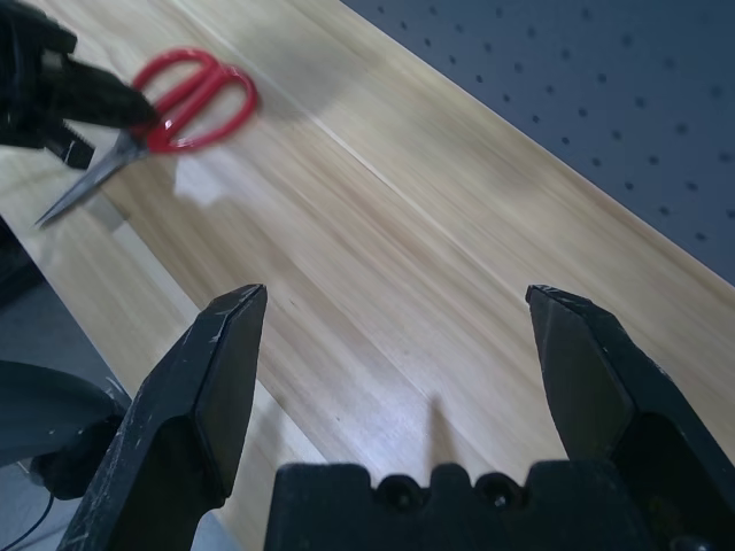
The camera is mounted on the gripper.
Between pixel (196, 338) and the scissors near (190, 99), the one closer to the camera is pixel (196, 338).
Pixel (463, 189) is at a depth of 0.28 metres.
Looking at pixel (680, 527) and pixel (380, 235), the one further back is pixel (380, 235).
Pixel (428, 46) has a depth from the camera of 0.32 metres.
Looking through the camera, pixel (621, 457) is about 0.08 metres away.
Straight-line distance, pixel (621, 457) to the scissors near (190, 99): 0.32 metres.
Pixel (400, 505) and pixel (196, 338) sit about 0.06 metres from each other.
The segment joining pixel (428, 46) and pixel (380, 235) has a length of 0.15 metres.
